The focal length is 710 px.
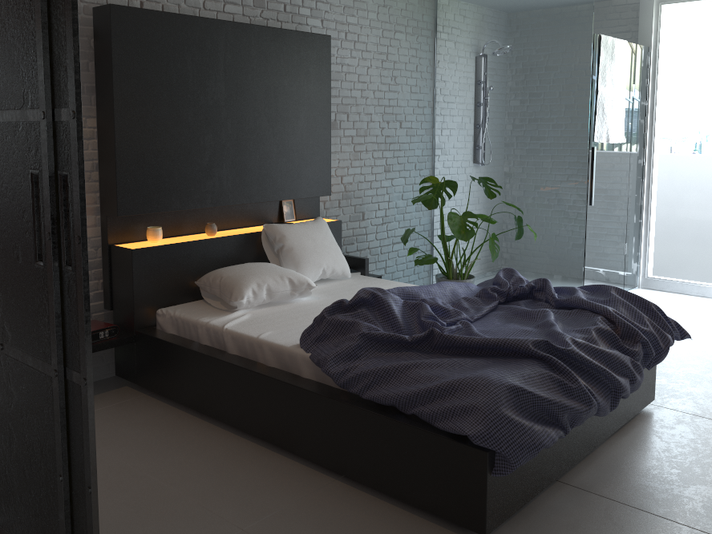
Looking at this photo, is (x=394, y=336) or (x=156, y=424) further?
(x=156, y=424)

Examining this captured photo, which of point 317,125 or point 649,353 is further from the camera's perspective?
point 317,125

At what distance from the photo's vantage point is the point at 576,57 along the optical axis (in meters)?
5.23

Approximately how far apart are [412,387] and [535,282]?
49.3 inches

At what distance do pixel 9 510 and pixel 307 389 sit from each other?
1.15 meters

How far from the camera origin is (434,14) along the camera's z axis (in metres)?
5.95

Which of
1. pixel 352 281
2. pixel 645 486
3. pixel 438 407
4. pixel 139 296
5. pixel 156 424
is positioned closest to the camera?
pixel 438 407

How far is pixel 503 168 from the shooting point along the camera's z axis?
577cm

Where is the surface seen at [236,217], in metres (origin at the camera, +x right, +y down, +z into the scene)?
(-0.77, -0.32, 4.50)

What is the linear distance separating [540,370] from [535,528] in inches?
21.5

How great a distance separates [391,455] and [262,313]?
129 centimetres

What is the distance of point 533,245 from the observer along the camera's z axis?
570cm

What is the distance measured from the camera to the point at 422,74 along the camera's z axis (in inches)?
233

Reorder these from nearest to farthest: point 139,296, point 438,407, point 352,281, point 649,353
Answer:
point 438,407, point 649,353, point 139,296, point 352,281

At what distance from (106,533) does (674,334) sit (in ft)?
8.56

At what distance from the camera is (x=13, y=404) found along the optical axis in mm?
2287

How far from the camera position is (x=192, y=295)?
13.3 feet

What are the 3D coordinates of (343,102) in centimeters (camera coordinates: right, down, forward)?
(-9, -123, 523)

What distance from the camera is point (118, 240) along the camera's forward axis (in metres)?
3.89

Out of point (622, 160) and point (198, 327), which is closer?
point (198, 327)

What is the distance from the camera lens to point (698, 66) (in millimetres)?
5849

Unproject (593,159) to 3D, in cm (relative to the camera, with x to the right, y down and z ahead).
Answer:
(179, -81, 534)

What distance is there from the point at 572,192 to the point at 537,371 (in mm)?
3083
